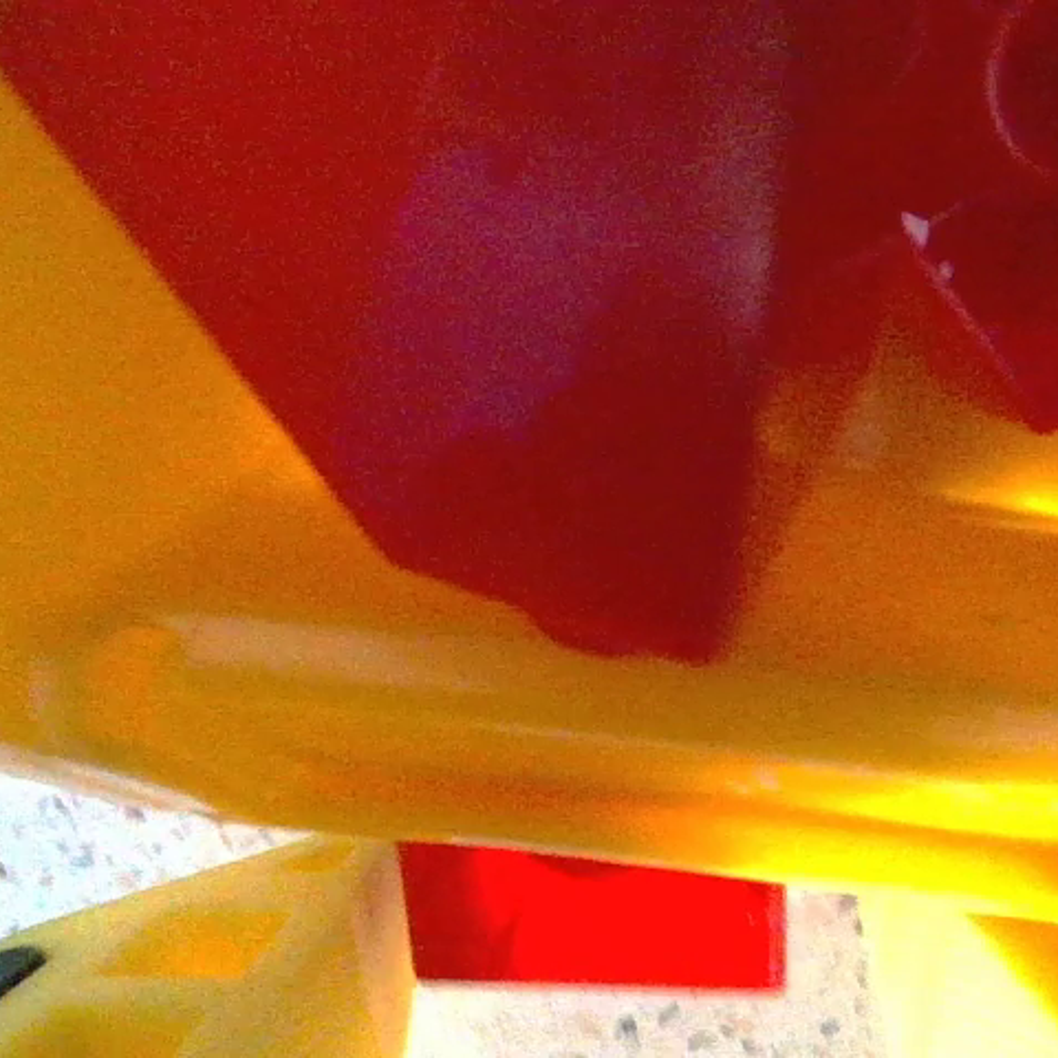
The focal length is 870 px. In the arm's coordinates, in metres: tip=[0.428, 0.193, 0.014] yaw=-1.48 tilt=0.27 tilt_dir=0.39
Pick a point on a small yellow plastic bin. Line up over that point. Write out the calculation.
Small yellow plastic bin: at (583, 739)
Spot straight below the gripper: (644, 858)
Error right in the image ~ 0.000 m
Error up in the image ~ 0.031 m
Image right, in the arm's axes = (cos(yaw), sin(yaw)) = (cos(-1.48), sin(-1.48)) = (0.091, -0.996)
Image up, in the arm's axes = (-sin(yaw), cos(yaw)) = (0.996, 0.091)
Move = error right * image right + error up * image up = 0.000 * (0.091, -0.996) + 0.031 * (0.996, 0.091) = (0.031, 0.003) m
Goal = tip + move = (0.428, 0.193) + (0.031, 0.003) = (0.459, 0.196) m
Length of the move = sqrt(0.031**2 + 0.003**2) = 0.031 m
Lined up already (within 0.02 m)? 0.031 >= 0.02, so no
